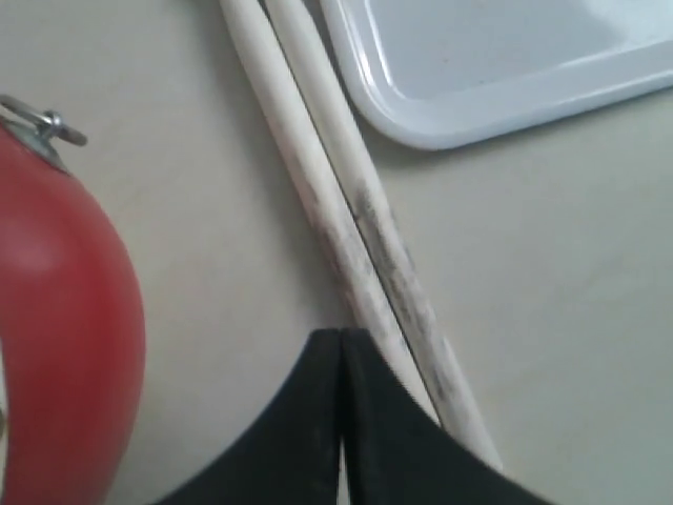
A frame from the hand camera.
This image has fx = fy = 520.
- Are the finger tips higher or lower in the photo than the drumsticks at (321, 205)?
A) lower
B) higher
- A
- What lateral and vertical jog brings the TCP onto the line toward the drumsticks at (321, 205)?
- left 0.006 m, then up 0.019 m
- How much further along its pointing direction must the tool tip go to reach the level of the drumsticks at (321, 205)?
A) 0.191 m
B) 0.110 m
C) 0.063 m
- C
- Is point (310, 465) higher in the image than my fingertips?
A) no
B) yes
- A
